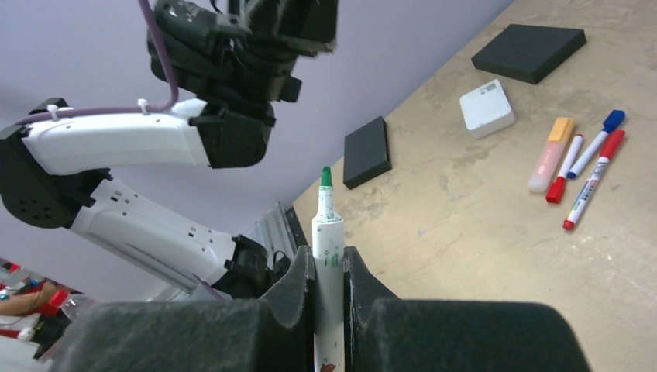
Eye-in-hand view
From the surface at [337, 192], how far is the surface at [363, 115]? Approx. 0.200 meters.
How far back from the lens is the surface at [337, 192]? Approx. 0.708 meters.
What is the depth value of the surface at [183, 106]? Approx. 0.341 meters.
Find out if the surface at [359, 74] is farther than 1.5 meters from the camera No.
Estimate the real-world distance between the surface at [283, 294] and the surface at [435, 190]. Approx. 0.486 meters.
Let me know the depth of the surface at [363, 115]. Approx. 0.779 meters.
